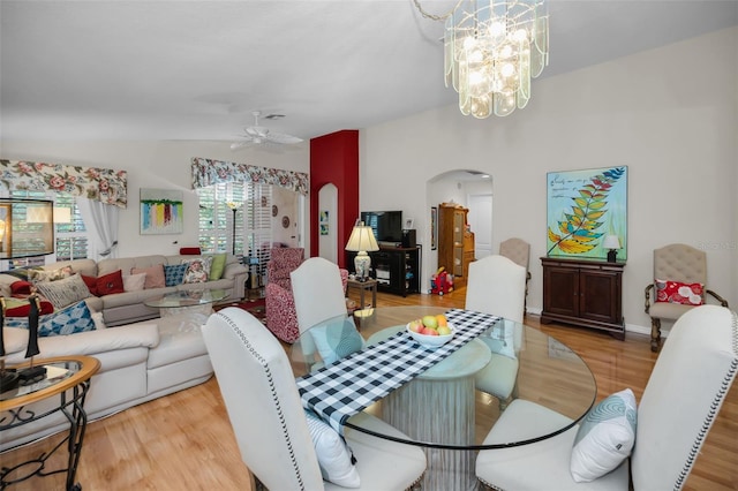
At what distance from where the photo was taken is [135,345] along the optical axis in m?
2.27

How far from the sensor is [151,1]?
204 cm

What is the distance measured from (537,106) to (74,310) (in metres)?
5.44

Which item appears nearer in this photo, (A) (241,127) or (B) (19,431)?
(B) (19,431)

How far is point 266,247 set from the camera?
272 inches

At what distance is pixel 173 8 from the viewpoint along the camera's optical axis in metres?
2.15

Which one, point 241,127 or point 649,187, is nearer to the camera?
point 649,187

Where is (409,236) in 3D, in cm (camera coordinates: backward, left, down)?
(-595, -73, -15)

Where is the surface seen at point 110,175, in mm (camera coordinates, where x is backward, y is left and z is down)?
(-4836, 3745, -1009)

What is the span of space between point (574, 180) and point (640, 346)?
6.73 feet

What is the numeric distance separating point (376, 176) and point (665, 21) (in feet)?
14.5

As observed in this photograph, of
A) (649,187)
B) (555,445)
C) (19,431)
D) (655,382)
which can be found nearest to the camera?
(655,382)

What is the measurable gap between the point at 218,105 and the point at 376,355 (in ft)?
12.2

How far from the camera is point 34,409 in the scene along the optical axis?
204 cm

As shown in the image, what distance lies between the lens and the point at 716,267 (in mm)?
3457

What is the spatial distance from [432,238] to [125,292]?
198 inches

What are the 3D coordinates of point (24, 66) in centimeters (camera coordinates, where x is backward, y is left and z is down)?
(-245, 252, -131)

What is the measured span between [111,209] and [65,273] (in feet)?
4.04

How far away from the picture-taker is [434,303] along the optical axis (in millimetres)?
5402

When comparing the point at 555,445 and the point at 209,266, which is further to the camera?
the point at 209,266

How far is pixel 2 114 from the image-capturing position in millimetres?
3305

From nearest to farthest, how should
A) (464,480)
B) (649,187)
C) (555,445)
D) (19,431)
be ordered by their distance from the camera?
(555,445) < (464,480) < (19,431) < (649,187)

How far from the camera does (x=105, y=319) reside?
4125 millimetres
